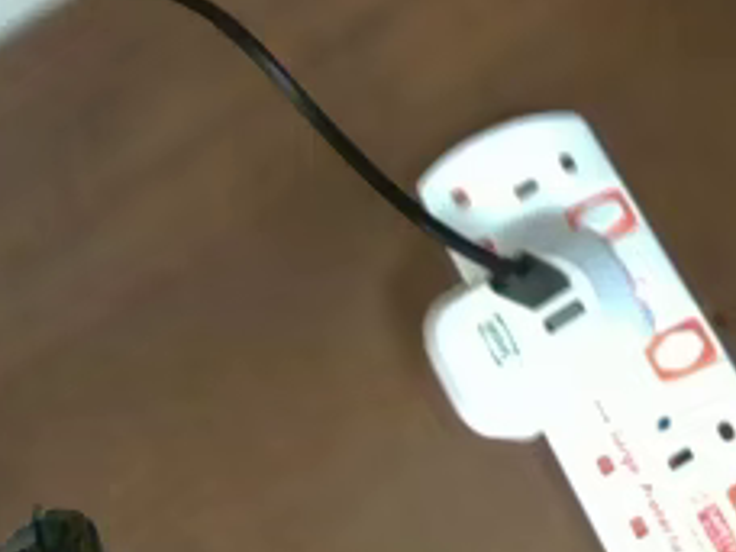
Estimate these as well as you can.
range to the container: not in frame
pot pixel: not in this picture
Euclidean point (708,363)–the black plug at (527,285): 7 centimetres
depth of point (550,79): 41 centimetres
